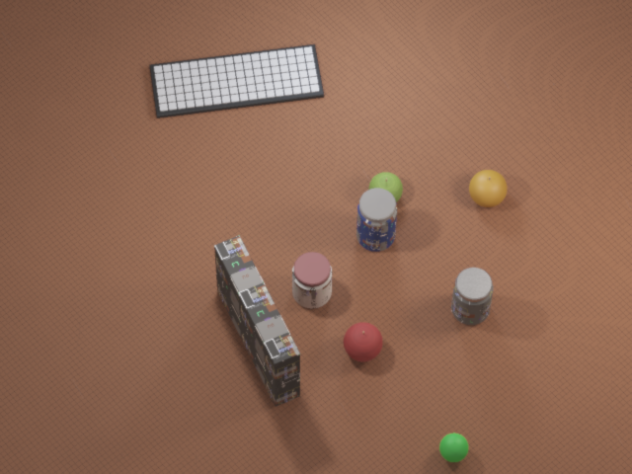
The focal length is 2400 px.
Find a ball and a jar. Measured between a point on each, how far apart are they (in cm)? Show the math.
Ball: at (453, 447), depth ≈ 465.6 cm
Jar: at (312, 279), depth ≈ 477.0 cm
Difference across the image ≈ 42.4 cm
Depth difference = 477.0 − 465.6 = 11.4 cm
Distance = √(difference across the image² + depth difference²) = √(42.4² + 11.4²) = 43.9 cm
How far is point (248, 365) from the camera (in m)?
4.797
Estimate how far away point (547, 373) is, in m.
4.792
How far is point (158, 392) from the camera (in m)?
4.767
